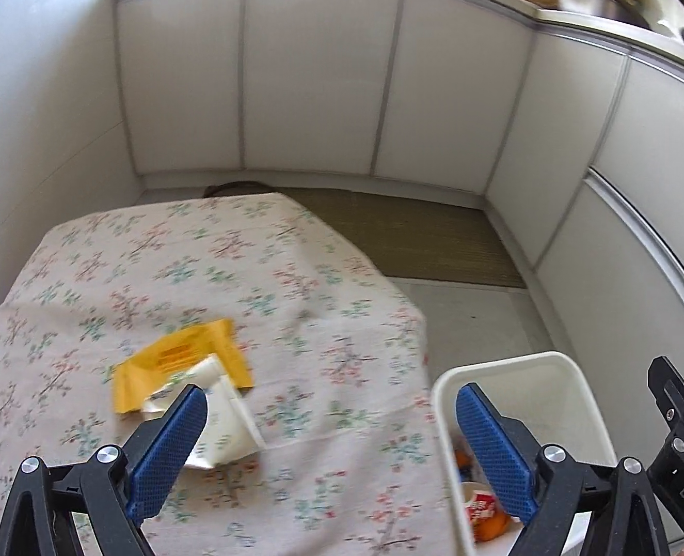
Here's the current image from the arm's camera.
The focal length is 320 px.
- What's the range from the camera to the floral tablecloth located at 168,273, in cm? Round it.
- about 33 cm
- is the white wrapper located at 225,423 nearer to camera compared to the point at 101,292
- yes
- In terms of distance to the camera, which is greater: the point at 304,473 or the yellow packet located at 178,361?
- the yellow packet located at 178,361
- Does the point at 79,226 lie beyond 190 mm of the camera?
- yes
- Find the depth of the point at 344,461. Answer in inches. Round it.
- about 9 in
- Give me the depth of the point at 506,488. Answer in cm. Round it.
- about 6 cm
